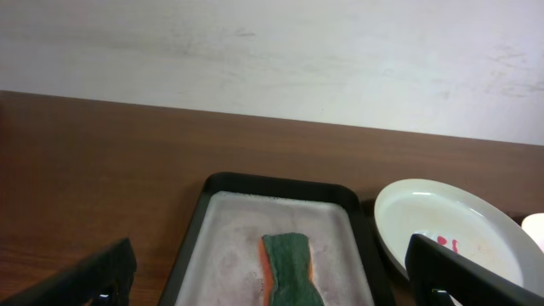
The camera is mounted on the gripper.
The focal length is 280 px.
Suppose a sheet of paper hides the photo's left half. Would most of the plate at (x=423, y=206) be hidden?
[1] yes
[2] no
[2] no
From the middle of the image, which direction, right or left, should a sideways sweep go so that it meets the plate at (x=423, y=206) on its way to the border?
[1] left
[2] right
[2] right
